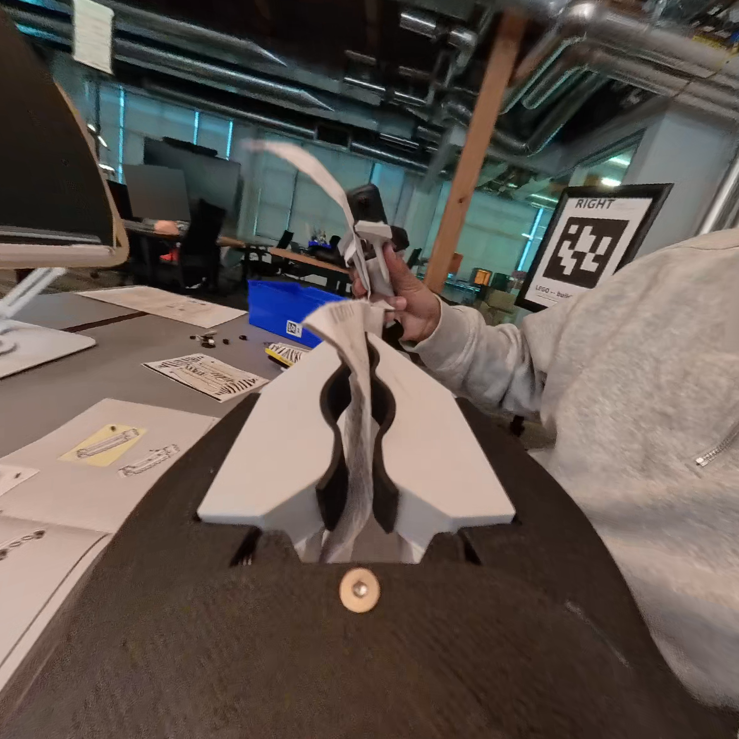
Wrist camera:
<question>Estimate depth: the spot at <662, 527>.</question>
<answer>About 0.288 meters</answer>
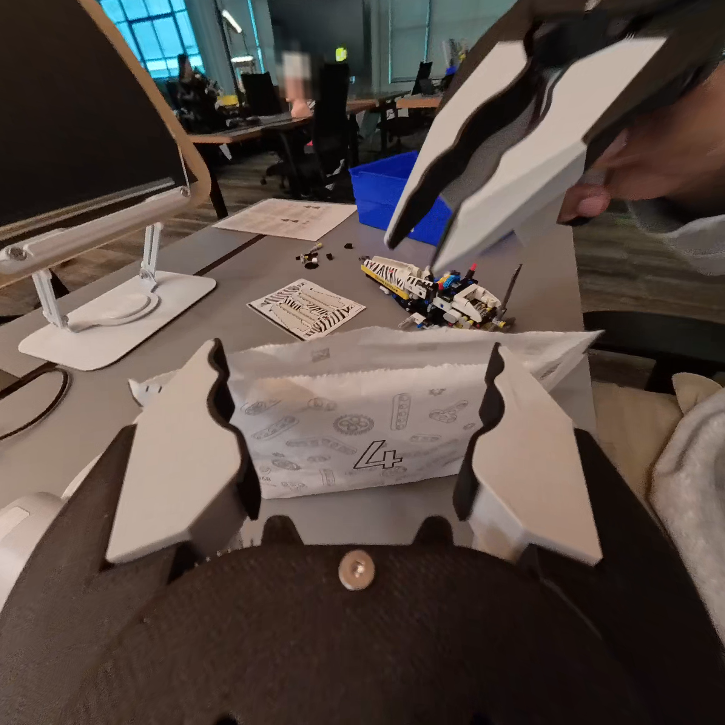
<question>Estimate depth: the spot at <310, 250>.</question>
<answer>About 0.578 meters</answer>
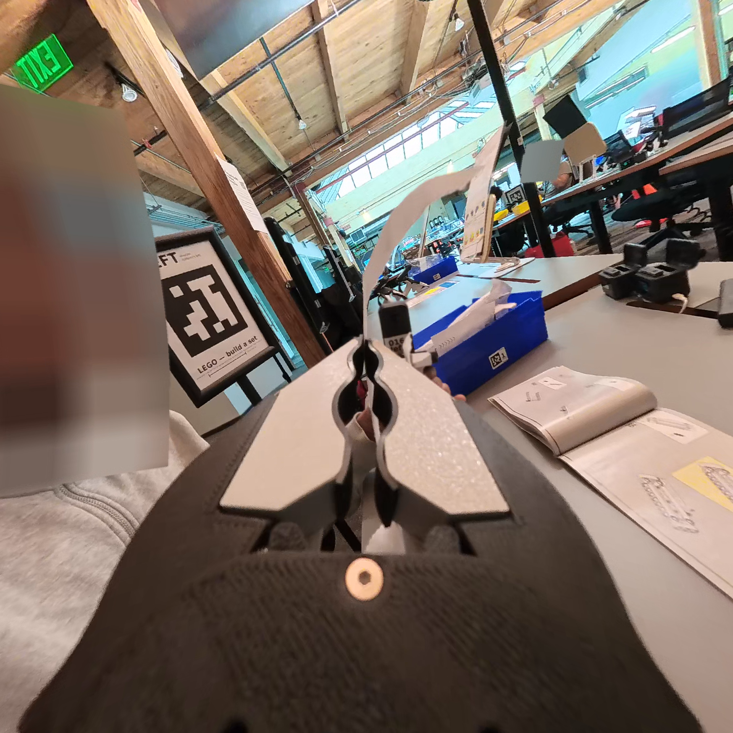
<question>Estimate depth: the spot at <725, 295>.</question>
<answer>About 0.452 meters</answer>
